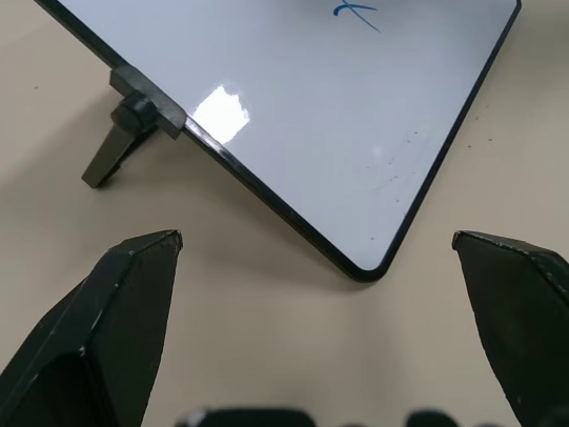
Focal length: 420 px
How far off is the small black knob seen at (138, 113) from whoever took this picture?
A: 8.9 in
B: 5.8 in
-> B
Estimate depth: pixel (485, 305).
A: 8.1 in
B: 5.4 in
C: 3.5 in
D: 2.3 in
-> C
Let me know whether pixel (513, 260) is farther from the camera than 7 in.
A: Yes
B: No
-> B
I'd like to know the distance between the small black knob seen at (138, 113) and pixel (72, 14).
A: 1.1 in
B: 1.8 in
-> B
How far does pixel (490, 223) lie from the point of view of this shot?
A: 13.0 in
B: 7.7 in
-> B
